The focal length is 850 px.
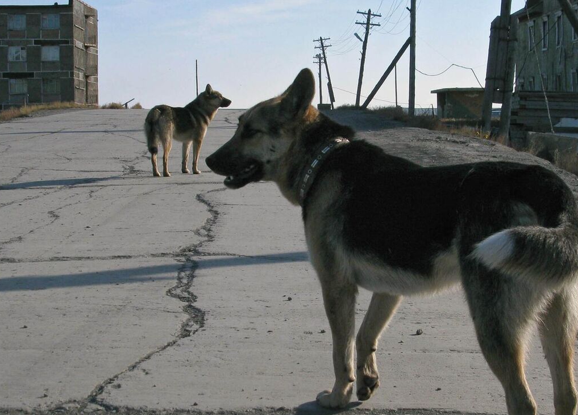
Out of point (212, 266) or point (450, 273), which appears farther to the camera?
point (212, 266)

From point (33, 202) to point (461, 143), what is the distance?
898cm

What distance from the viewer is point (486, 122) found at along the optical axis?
23196 millimetres

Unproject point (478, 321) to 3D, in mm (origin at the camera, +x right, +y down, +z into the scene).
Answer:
(774, 465, 3451)

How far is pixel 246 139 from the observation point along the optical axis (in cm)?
500

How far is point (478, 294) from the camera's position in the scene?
344cm

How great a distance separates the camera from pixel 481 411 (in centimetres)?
419

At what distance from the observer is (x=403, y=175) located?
13.6 feet

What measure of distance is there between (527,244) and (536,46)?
143ft

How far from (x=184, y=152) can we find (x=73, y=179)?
255 centimetres

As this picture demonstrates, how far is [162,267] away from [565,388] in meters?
4.32

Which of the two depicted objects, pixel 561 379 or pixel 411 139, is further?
pixel 411 139

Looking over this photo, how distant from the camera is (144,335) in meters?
5.43

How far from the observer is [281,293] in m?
6.49

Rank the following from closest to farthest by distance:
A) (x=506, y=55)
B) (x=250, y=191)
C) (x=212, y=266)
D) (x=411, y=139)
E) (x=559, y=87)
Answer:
(x=212, y=266) < (x=250, y=191) < (x=411, y=139) < (x=506, y=55) < (x=559, y=87)

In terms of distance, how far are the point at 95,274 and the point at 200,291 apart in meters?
1.02

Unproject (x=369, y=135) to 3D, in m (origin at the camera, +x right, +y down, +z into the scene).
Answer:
(1.75, -1.57, 18.40)

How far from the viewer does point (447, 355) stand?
5088mm

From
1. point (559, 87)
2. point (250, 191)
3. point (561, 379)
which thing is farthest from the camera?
point (559, 87)

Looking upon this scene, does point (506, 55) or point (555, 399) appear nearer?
point (555, 399)

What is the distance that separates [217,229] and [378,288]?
4908 millimetres

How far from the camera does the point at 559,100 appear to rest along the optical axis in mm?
27379

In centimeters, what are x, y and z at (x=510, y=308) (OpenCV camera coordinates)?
(88, 40, 337)
